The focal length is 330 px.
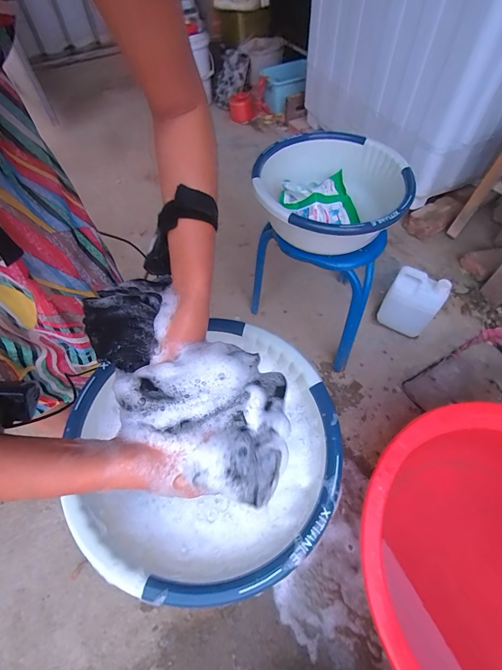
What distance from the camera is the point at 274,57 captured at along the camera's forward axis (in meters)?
2.023

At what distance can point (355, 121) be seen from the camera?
4.646ft

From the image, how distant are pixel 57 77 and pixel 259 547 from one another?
2.285m

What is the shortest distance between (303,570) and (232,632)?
20.4 centimetres

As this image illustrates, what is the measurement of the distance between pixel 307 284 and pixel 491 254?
0.654 metres

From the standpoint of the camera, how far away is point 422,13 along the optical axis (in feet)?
3.398

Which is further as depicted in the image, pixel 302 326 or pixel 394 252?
pixel 394 252

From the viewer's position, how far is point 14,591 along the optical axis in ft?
2.589

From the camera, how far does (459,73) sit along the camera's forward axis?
3.389 feet

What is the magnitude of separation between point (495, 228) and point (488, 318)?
44.6 cm

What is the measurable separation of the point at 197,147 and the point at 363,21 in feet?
4.482

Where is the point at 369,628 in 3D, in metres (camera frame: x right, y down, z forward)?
(0.269, 0.668, 0.756)

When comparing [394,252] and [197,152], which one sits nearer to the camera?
[197,152]

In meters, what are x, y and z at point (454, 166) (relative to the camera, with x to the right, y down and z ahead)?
(0.783, -0.647, 1.273)

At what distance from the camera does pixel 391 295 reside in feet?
3.445

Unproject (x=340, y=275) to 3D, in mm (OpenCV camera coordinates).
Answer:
(344, -230, 1272)

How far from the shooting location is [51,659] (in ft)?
2.392

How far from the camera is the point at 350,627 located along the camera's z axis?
0.756 m

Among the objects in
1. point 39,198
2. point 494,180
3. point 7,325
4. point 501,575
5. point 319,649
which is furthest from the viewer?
point 494,180

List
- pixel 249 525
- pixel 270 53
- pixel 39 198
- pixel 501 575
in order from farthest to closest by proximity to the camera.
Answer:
1. pixel 270 53
2. pixel 501 575
3. pixel 39 198
4. pixel 249 525

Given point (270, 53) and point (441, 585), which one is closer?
point (441, 585)

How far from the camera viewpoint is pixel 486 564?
0.828 metres

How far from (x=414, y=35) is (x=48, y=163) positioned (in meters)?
1.250
